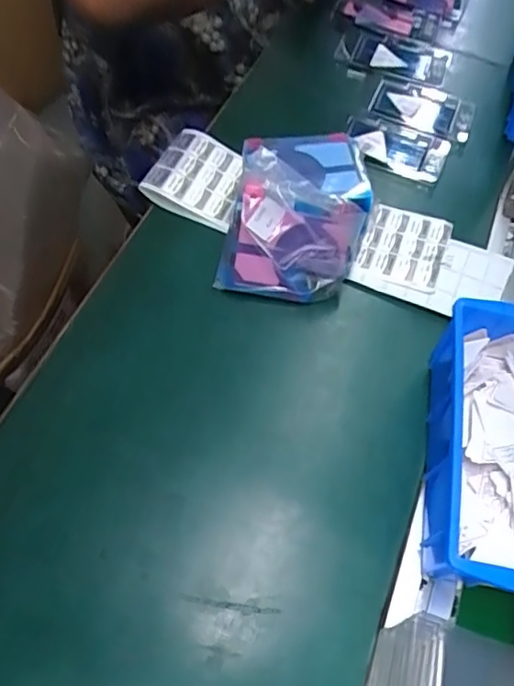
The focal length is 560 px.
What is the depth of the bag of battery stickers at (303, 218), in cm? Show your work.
Endpoints: (300, 136), (300, 303)
Physical span ~ 14.2 cm
Span in the image = 303 - 136 = 167 px
Distance from the camera = focal length * physical span / span in the image = 560 * 14.2 / 167 = 47.6 cm
